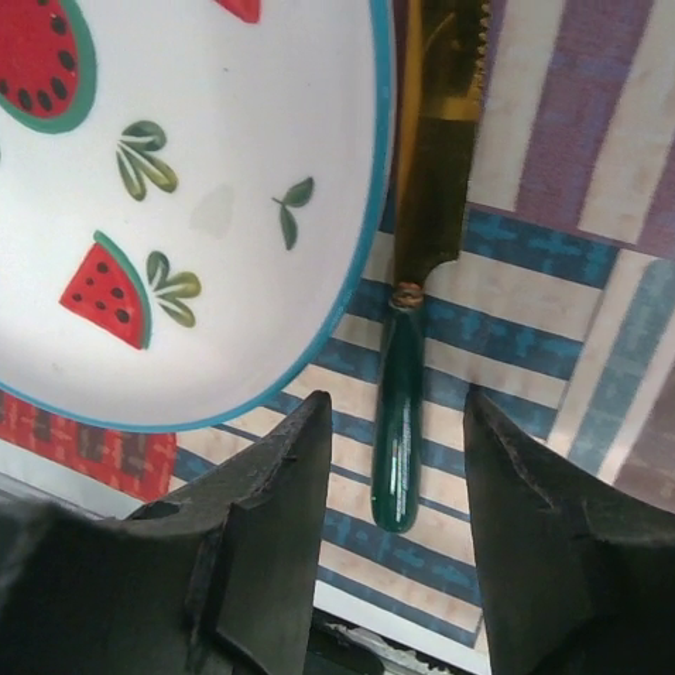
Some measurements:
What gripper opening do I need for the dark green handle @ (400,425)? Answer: ~1.3 cm
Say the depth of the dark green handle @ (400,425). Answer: ~15.4 cm
